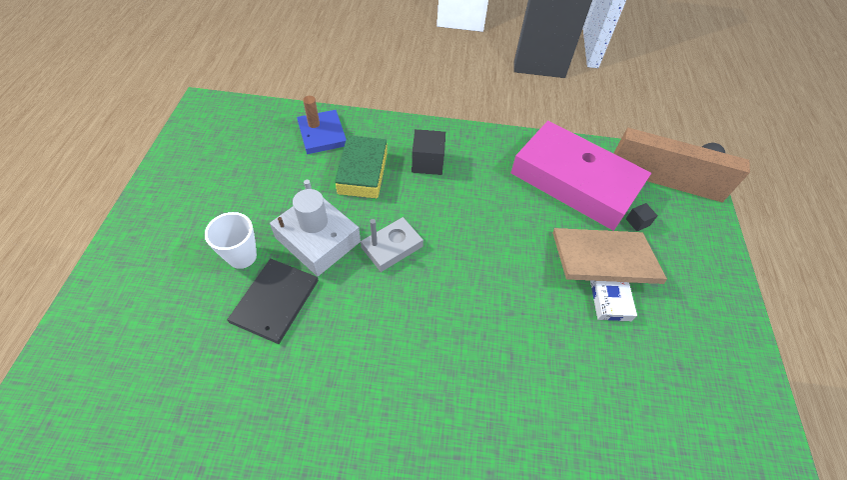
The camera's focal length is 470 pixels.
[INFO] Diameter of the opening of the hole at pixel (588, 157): 2.1 centimeters
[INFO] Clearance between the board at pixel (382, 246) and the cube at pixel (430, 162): 9.9 centimeters
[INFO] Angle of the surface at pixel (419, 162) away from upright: 0°
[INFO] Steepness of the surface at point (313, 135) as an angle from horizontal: 1°
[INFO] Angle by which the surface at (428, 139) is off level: 0°
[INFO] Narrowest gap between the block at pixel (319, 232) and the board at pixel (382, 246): 0.8 centimeters
